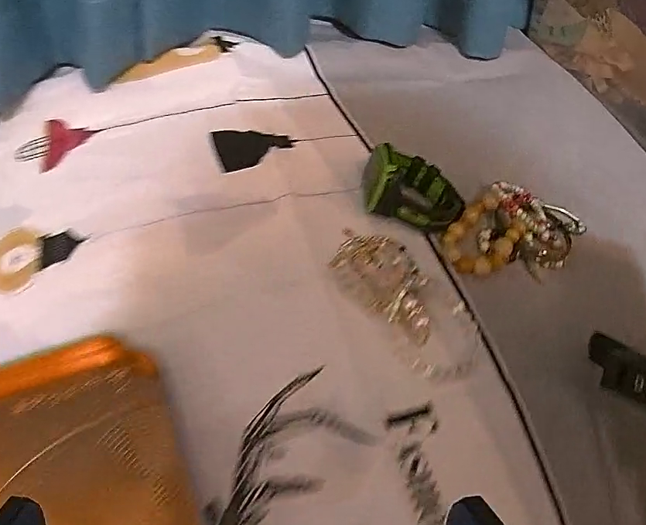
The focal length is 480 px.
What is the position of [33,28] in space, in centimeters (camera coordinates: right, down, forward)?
(-25.6, -24.2, 35.5)

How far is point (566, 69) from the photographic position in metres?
0.532

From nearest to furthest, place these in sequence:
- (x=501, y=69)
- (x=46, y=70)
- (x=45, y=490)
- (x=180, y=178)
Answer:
(x=45, y=490) < (x=180, y=178) < (x=46, y=70) < (x=501, y=69)

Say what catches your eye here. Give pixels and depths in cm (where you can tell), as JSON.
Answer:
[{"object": "silvery necklace", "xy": [394, 300]}, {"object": "cloth-covered tabletop", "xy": [110, 317], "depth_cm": 25.2}, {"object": "green bangle", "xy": [411, 189]}]

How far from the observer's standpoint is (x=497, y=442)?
0.757ft

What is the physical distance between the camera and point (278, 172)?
0.347m

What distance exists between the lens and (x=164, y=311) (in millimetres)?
258

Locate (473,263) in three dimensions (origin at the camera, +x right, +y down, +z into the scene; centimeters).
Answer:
(9.9, -0.2, 30.4)

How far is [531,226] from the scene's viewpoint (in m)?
0.315

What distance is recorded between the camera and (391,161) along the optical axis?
307 millimetres

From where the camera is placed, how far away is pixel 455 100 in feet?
1.463

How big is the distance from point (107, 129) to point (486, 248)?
317 mm

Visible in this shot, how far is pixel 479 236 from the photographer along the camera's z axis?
1.072ft

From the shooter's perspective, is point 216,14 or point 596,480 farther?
point 216,14

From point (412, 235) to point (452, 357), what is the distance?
9.3 cm

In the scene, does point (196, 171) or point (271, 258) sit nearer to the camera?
point (271, 258)

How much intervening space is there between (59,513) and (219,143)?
0.289 m

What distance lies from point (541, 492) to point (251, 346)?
0.178 m
